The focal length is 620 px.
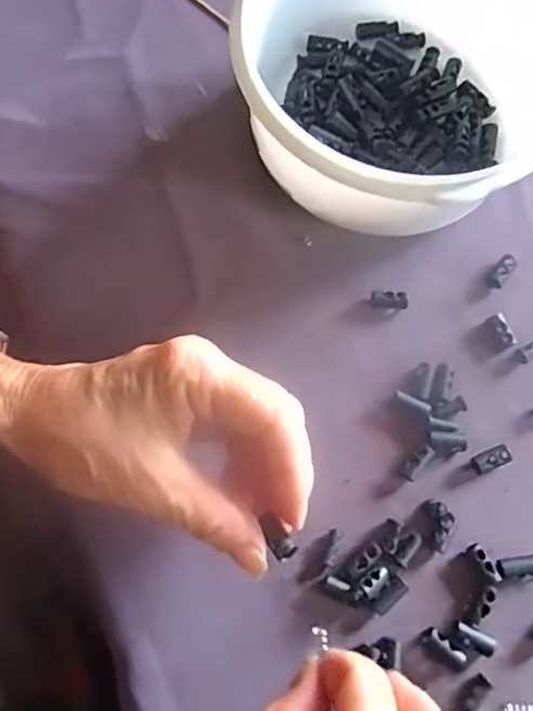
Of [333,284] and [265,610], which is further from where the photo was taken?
[333,284]

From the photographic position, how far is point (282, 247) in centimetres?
33.2

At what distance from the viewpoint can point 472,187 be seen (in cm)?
26.5

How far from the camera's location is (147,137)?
1.127ft

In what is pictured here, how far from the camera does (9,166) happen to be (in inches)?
13.21

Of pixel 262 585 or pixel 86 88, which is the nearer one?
pixel 262 585

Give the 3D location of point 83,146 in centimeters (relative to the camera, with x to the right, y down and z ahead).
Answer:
(-10.1, -11.6, 34.0)

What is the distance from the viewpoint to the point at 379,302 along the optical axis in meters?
0.324

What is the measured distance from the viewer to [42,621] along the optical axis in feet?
1.257

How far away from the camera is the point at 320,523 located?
0.301 meters

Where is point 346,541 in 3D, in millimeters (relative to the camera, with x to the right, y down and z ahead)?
(38, 87, 297)

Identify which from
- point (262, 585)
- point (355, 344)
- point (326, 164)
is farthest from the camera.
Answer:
point (355, 344)

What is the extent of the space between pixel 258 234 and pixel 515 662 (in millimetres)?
237

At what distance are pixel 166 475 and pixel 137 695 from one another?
0.115 meters

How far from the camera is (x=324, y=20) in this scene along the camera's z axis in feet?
1.139

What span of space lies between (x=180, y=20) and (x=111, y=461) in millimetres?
277

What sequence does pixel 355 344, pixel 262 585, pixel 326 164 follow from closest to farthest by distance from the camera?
pixel 326 164, pixel 262 585, pixel 355 344

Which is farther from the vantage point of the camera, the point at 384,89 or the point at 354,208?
the point at 384,89

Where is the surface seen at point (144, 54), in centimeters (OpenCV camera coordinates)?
(-7.2, -17.7, 35.9)

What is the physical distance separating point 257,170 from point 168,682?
10.00 inches

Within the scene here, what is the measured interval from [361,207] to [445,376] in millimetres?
94

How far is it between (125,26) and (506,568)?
358 millimetres

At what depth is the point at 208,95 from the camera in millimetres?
356
